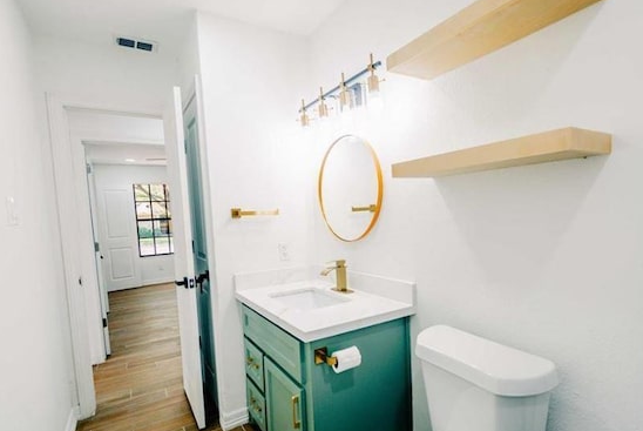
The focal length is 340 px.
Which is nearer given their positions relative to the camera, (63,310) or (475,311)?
(475,311)

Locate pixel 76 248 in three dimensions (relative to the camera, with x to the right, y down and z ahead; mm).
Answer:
(-1634, 223, 2337)

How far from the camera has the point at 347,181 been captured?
1.92 m

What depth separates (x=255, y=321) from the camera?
72.2 inches

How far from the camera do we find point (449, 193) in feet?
4.45

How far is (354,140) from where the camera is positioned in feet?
6.09

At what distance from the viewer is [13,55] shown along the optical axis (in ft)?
5.37

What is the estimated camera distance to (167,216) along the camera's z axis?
6731mm

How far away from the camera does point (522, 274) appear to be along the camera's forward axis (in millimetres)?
1116

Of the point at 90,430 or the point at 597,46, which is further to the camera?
the point at 90,430

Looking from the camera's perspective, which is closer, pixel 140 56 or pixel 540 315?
pixel 540 315

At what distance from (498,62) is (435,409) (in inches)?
47.5

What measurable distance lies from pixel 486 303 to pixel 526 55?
86 cm

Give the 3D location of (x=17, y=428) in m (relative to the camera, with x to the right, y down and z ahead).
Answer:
(-1.04, 0.73, 1.19)

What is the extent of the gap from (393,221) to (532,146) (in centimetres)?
84

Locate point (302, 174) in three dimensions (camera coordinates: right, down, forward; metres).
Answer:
(-0.12, -0.27, 2.27)

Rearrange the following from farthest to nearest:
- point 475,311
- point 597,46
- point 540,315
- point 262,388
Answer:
point 262,388
point 475,311
point 540,315
point 597,46

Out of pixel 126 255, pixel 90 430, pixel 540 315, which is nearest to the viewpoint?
pixel 540 315

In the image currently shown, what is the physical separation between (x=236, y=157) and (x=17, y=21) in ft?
4.03

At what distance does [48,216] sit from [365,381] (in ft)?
6.85

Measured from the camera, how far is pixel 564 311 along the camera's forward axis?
3.31ft

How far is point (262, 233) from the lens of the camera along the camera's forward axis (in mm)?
2130

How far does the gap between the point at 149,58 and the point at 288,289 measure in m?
1.91
